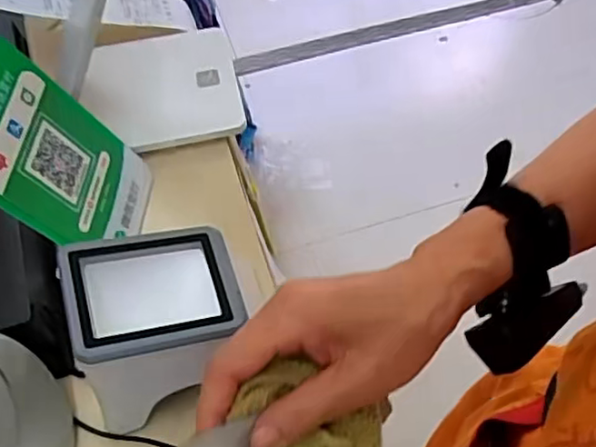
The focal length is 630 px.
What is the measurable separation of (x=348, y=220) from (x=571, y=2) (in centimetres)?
96.0

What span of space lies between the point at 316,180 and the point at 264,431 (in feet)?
4.385

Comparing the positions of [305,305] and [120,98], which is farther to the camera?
[120,98]

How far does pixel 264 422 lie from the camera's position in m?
0.286

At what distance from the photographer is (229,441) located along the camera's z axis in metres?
0.272

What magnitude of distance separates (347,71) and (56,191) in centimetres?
148.2

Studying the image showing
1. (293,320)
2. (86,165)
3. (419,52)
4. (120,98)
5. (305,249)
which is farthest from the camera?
(419,52)

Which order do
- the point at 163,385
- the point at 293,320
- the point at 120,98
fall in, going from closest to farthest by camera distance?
the point at 293,320
the point at 163,385
the point at 120,98

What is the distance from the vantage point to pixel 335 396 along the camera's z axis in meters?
0.280

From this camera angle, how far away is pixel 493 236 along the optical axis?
30.8cm

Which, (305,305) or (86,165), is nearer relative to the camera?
(305,305)

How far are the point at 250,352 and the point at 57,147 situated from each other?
0.275 metres

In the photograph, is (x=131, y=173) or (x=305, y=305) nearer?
(x=305, y=305)

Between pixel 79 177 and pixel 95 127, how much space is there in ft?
0.163

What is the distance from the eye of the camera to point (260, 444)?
28.6 centimetres

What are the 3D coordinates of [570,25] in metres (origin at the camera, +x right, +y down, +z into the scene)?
(0.826, -0.590, 1.908)

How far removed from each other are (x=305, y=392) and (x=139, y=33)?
0.468 metres

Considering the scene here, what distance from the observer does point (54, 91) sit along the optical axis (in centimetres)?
49.0

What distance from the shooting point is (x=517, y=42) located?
1905 mm

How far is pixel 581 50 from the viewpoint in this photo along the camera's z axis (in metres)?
1.942

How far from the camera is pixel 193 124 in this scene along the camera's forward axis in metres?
0.604

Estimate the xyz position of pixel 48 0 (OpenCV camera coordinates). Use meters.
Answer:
(-0.225, -0.200, 0.624)

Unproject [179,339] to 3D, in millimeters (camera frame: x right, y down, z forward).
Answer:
(-70, 71, 380)
